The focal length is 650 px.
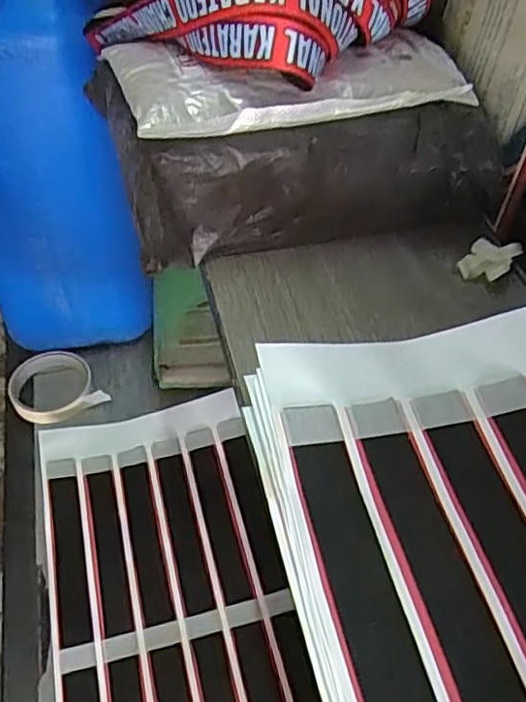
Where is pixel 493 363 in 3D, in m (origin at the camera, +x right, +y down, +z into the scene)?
(0.119, 0.006, 0.334)

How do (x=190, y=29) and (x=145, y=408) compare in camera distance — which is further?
(x=145, y=408)

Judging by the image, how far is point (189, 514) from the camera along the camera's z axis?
63.9cm

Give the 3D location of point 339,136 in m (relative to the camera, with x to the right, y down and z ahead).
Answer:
(0.046, -0.128, 0.385)

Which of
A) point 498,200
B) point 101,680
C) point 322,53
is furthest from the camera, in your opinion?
point 101,680

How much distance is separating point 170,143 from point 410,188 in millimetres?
165

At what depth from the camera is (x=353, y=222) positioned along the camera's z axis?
44.2 cm

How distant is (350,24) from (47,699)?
0.55 meters

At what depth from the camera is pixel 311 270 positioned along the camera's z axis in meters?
0.42

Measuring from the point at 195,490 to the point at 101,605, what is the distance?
0.14 m

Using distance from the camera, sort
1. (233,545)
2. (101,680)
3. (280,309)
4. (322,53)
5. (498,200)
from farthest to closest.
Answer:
(233,545) → (101,680) → (498,200) → (280,309) → (322,53)

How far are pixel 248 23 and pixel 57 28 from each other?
0.24 meters

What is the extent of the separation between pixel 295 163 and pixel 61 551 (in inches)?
17.08

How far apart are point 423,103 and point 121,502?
46.2 centimetres

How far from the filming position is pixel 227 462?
66.3 centimetres

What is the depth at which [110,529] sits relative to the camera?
62.9cm

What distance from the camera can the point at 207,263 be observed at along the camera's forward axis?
0.43 meters

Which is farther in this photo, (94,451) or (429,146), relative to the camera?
(94,451)

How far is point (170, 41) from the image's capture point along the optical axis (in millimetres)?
393

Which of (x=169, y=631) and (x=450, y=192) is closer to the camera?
(x=450, y=192)

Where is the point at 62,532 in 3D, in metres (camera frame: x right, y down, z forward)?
(-0.193, 0.175, 0.626)

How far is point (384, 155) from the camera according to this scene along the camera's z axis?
1.308 ft

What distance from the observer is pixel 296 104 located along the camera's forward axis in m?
0.36
